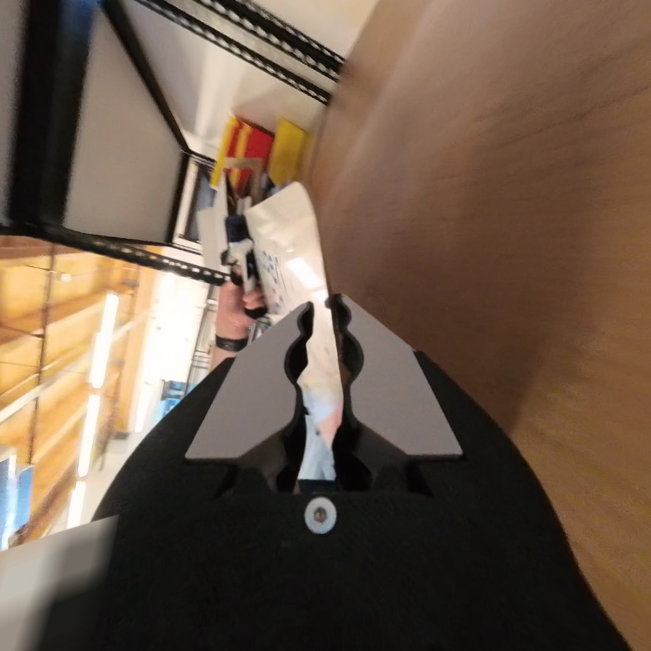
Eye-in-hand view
[request] Work out how far pixel (191, 86) is from the camera's viewpoint. Reply in plain English.
[reply] Somewhere near 1015 millimeters.
[request] What's the camera's distance to pixel (61, 472)? Reply in plain English.
[reply] 4476 millimeters, roughly.
[request] Report the point-to-point distance between pixel (73, 326) and pixel (191, 86). Reply in plain English.
[reply] About 4785 millimeters, straight-line.
